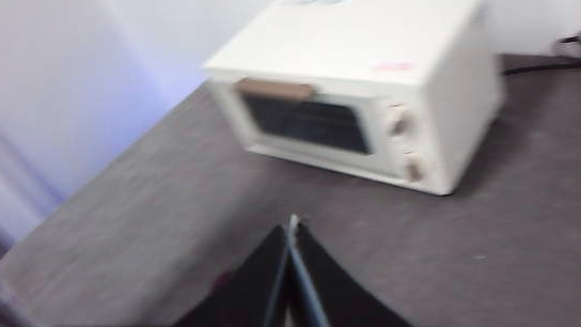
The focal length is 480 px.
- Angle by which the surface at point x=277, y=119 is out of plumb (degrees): 2
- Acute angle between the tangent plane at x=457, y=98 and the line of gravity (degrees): 0
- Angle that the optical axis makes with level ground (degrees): 38
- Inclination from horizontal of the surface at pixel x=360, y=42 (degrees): 0
